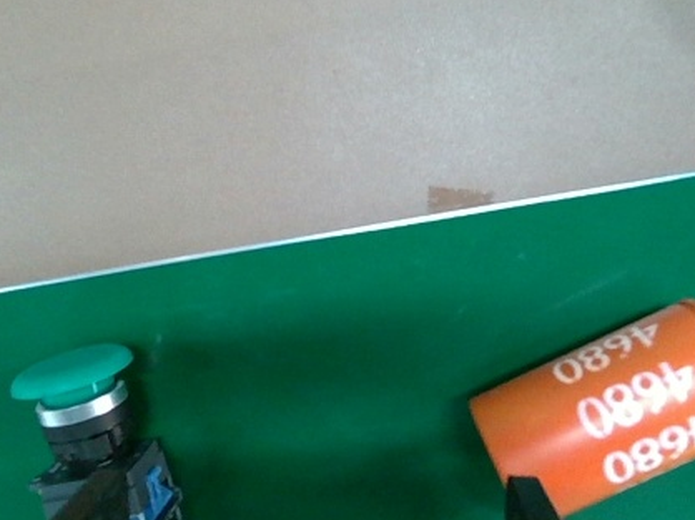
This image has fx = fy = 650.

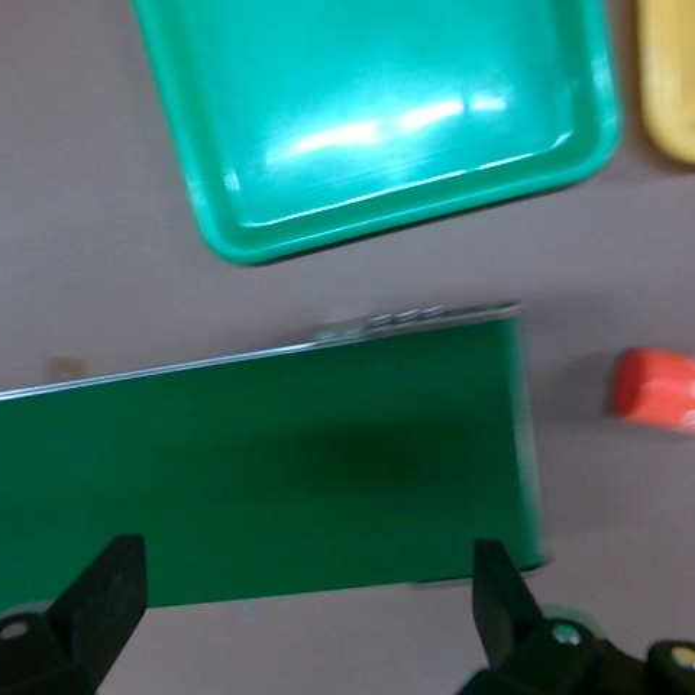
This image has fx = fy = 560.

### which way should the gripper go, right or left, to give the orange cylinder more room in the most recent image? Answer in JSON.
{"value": "left"}

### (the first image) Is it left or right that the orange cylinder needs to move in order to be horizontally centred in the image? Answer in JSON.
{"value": "left"}

